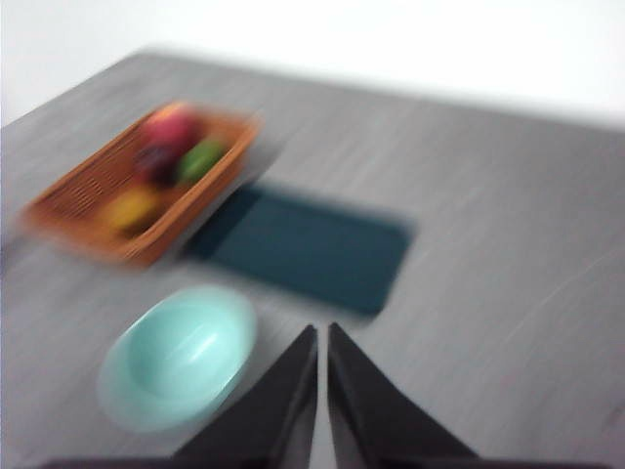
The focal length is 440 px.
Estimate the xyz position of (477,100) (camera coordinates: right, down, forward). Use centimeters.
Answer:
(28.9, -24.6, 81.8)

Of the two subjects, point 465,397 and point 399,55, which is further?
point 399,55

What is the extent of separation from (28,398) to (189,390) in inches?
6.31

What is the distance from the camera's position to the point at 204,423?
1.340 feet

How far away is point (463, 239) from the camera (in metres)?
0.56

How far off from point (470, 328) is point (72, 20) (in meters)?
1.18

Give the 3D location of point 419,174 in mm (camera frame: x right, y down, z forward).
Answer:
(150, -89, 669)

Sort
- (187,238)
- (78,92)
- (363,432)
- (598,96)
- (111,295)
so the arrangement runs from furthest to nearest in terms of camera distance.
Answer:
(78,92) → (598,96) → (187,238) → (111,295) → (363,432)

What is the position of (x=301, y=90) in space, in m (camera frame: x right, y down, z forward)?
(-0.038, -0.283, 0.873)

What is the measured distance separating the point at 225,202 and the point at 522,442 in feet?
1.51

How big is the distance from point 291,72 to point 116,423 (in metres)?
0.74

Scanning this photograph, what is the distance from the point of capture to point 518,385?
0.42 metres

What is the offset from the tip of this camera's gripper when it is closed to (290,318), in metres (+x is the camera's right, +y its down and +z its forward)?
(-0.034, 0.065, 0.367)

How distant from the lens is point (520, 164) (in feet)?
2.21

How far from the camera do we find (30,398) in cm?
43.1

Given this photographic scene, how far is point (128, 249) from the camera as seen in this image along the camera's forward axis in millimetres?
497

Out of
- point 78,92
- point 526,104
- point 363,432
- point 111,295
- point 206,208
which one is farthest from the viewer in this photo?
point 78,92

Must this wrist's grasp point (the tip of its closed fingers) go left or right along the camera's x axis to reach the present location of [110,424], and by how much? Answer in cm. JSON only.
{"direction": "left", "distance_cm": 19.5}

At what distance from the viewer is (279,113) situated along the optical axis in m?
0.81

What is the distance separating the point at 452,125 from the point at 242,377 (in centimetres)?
55.0

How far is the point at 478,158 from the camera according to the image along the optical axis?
691mm

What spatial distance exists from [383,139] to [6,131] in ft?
2.26

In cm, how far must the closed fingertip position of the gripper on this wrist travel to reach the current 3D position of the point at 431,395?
33.7

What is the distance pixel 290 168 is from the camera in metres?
0.69

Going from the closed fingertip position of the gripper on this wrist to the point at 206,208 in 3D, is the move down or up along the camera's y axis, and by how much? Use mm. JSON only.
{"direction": "up", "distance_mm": 65}

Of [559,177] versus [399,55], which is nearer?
[559,177]

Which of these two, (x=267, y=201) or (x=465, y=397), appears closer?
(x=465, y=397)
